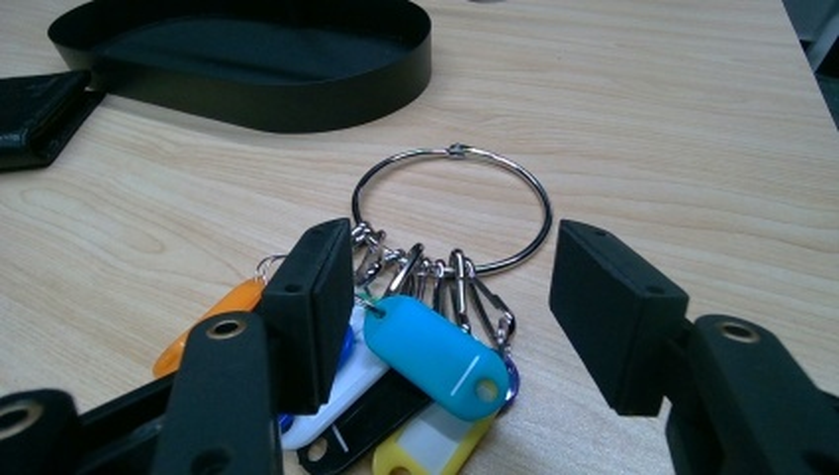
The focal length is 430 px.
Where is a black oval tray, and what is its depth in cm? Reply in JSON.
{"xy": [297, 94], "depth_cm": 22.9}
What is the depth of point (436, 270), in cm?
16.1
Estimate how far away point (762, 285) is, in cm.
16.1
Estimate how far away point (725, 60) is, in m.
0.296
